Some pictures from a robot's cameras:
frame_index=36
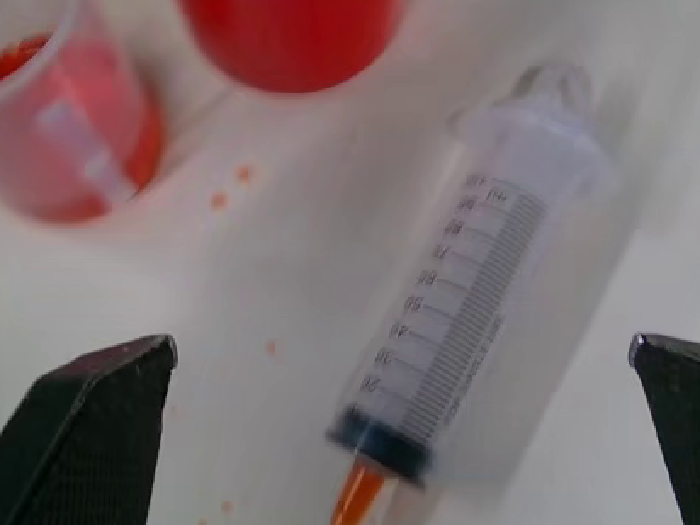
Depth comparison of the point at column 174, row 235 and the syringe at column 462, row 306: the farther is the point at column 174, row 235.
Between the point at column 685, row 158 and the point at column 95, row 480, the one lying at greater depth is the point at column 685, row 158.
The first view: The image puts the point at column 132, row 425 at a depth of 8.3 cm.
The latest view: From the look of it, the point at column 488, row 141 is 25.5 cm from the camera.
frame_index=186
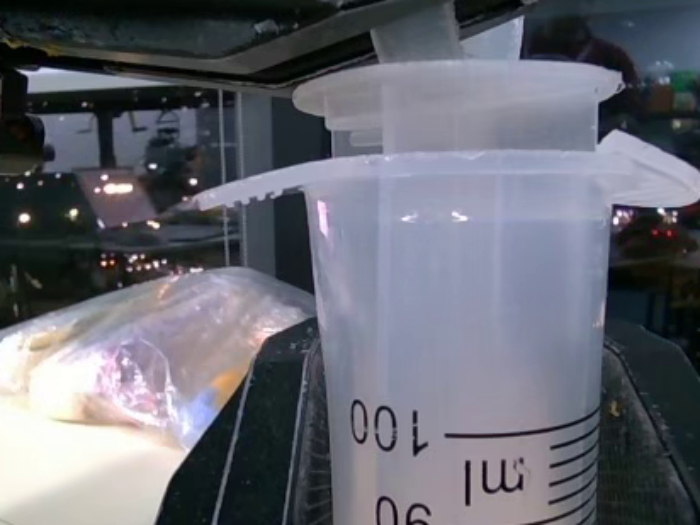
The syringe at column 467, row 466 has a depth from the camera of 7.0 cm.
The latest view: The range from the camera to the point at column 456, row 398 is 6.9 cm.
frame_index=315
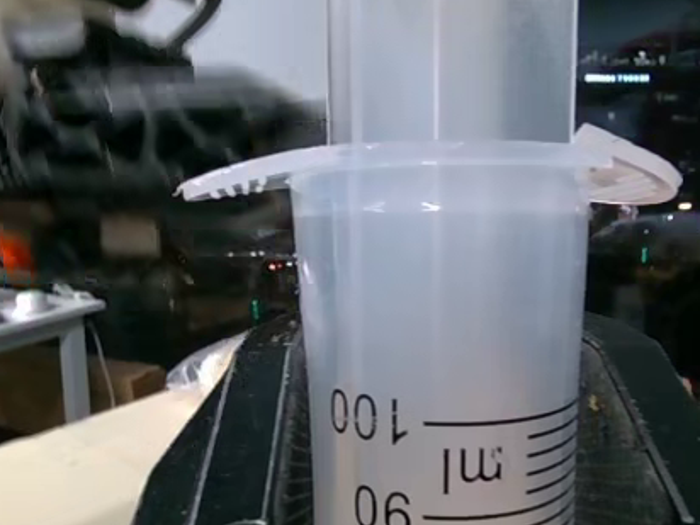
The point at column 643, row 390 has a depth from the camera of 7.1 cm.
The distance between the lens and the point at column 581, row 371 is 8.0 cm.
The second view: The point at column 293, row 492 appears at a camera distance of 6.2 cm.
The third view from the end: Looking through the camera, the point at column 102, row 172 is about 23.2 cm away.
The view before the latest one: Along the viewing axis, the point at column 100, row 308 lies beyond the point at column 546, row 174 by 48.2 cm.
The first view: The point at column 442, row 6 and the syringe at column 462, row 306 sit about 13.6 cm from each other.
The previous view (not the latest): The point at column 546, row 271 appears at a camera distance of 7.0 cm.
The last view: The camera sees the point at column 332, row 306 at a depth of 7.4 cm.
